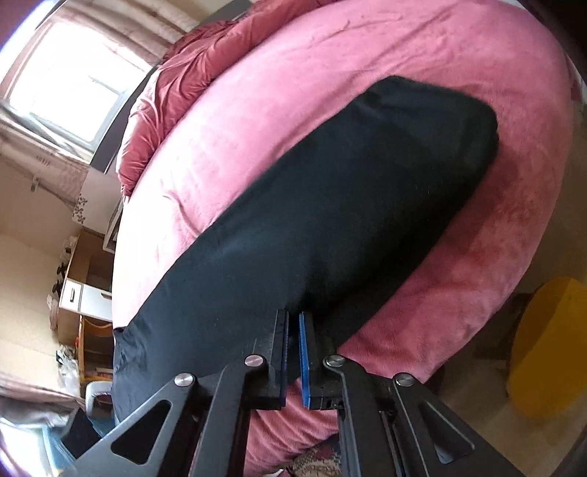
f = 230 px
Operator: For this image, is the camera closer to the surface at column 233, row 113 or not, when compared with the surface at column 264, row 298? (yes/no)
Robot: no
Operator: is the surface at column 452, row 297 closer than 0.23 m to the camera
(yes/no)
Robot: yes
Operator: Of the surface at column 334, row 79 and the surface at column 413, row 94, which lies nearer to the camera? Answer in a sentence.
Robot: Comparing how far the surface at column 334, row 79 and the surface at column 413, row 94 are from the camera, the nearer is the surface at column 413, row 94.
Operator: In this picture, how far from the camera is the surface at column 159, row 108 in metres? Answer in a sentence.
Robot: The surface at column 159, row 108 sits 0.836 m from the camera.
